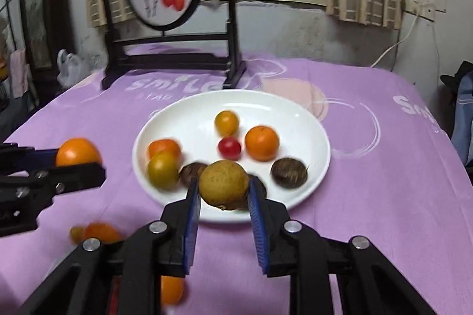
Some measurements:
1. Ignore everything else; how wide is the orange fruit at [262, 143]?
Approx. 43 mm.
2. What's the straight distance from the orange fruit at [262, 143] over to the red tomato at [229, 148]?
Approx. 41 mm.
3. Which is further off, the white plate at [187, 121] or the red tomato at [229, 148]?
The white plate.
